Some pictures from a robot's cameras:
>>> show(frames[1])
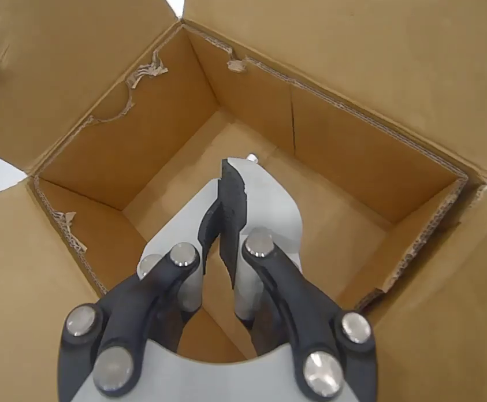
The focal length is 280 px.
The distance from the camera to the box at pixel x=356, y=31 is 151 millimetres.
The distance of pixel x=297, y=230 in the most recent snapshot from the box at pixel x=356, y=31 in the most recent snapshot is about 129 millimetres.
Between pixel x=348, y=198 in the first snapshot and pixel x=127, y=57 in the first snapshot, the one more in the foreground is pixel x=127, y=57 in the first snapshot.
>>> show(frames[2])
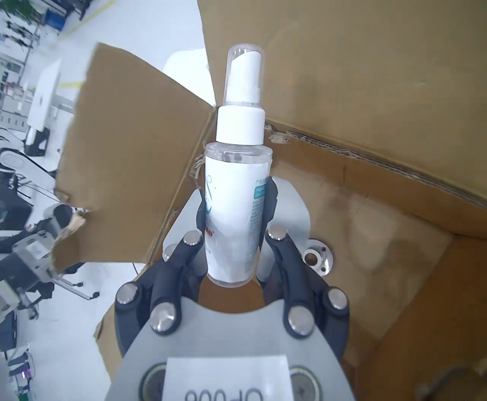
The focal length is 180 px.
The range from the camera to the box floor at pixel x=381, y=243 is 235 millimetres.
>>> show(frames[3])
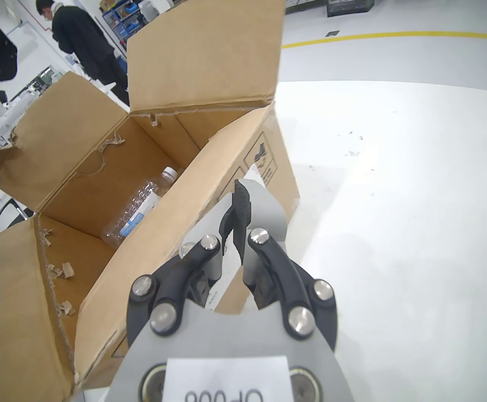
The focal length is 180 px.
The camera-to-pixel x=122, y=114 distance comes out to 333 millimetres.
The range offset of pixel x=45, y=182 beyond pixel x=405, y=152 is 41 millimetres.
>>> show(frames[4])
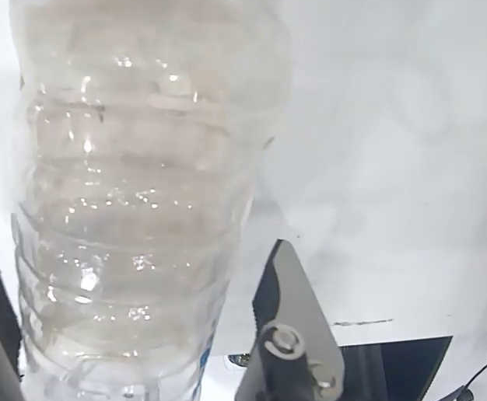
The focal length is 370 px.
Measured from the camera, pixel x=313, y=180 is 156 millimetres away.
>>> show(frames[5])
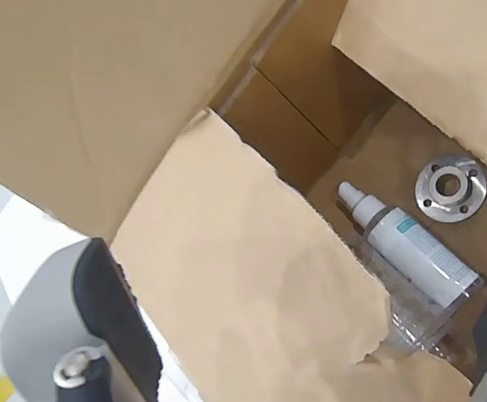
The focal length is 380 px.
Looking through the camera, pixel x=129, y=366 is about 95 millimetres away.
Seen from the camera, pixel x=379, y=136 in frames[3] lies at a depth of 268 millimetres.
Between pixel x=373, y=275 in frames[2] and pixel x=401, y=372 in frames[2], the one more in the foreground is pixel x=401, y=372 in frames[2].
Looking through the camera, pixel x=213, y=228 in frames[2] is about 114 millimetres away.
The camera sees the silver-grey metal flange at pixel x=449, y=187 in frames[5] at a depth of 301 millimetres.
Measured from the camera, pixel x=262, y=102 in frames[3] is 159 millimetres away.
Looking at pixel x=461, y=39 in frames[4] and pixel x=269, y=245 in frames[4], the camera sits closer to pixel x=461, y=39 in frames[4].
